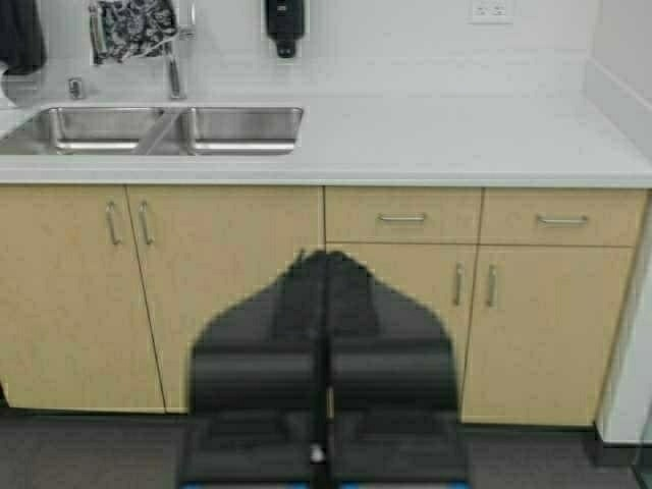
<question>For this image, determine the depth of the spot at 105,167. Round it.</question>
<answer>139 cm.</answer>
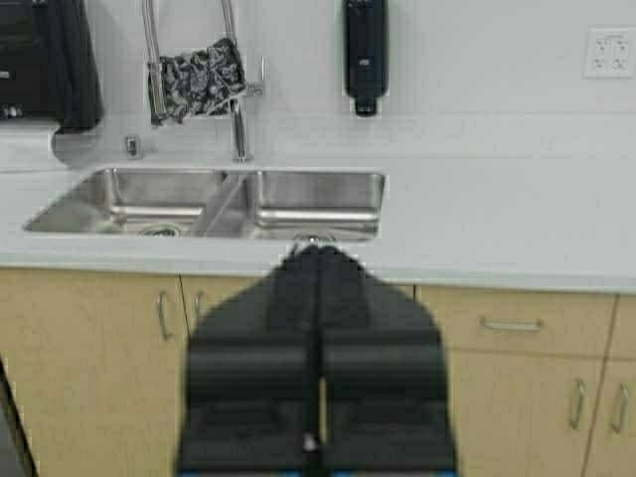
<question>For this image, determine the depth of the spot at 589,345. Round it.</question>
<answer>111 cm.</answer>
